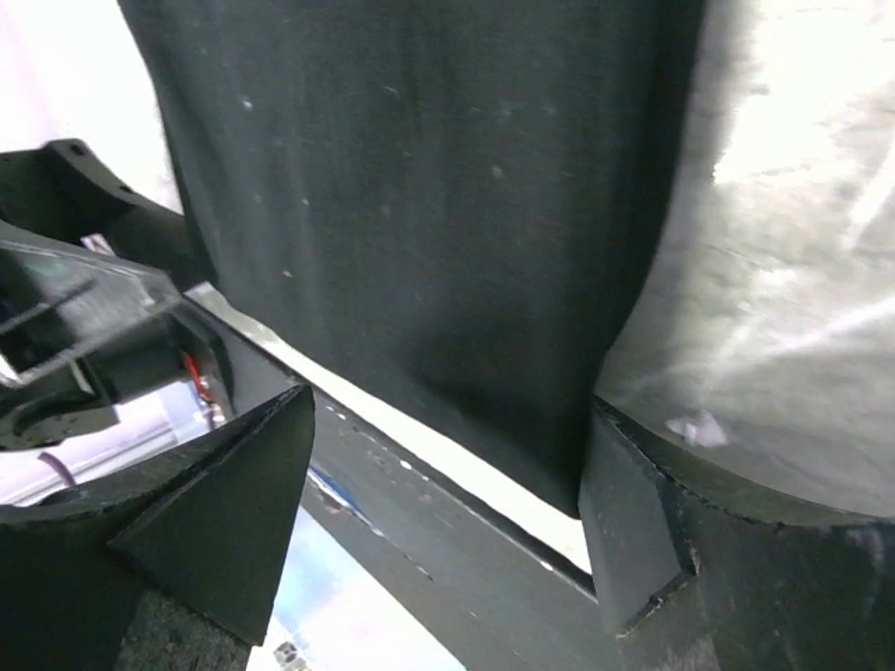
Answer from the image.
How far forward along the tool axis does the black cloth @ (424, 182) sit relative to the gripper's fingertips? 3.3 centimetres along the approach axis.
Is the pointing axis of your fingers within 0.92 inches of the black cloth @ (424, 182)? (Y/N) N.
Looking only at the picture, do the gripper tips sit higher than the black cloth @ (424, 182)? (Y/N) N.
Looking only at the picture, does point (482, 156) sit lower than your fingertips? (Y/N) N.
